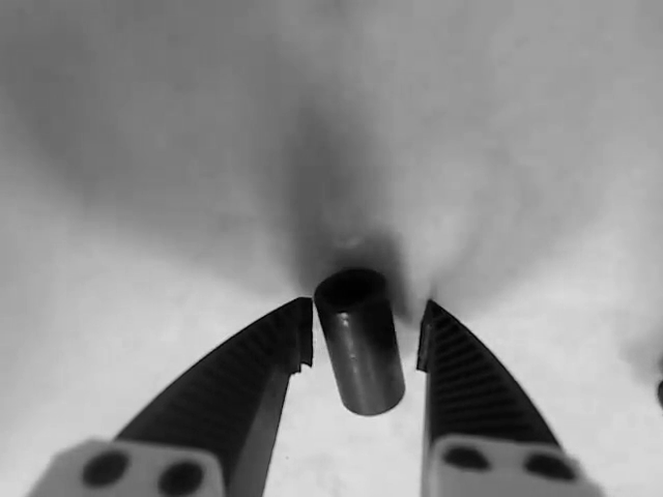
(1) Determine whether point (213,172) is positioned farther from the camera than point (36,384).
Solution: no
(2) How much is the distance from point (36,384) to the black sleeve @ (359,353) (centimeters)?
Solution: 11.3 cm
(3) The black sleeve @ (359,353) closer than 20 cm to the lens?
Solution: yes
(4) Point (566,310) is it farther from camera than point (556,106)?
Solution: yes
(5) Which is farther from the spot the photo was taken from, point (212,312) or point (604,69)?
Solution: point (212,312)
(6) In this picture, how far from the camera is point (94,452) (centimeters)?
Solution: 7.4 cm
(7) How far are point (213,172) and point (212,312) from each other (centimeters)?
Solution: 4.3 cm
